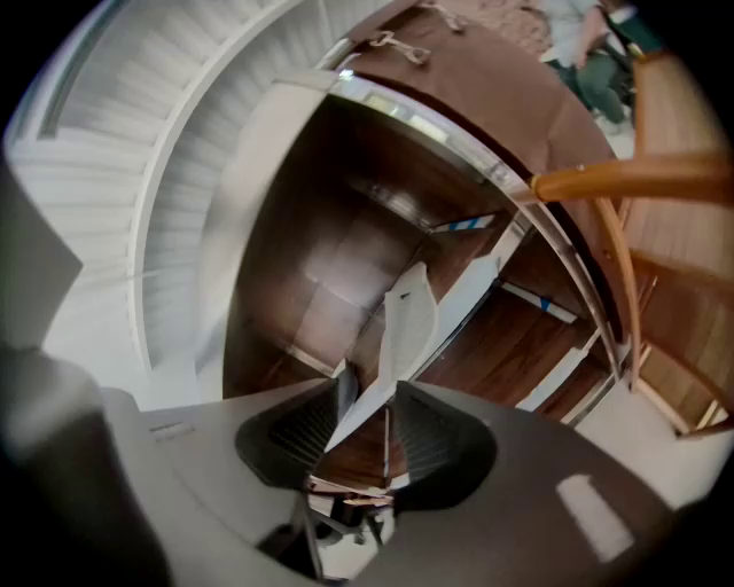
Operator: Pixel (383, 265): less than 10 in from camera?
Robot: No.
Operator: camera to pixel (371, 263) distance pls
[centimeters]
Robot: Looks like 59.8 cm.
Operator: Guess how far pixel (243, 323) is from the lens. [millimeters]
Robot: Depth: 261 mm.
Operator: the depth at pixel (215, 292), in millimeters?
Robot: Somewhere near 178 mm.
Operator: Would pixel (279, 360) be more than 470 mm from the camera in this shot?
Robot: Yes.
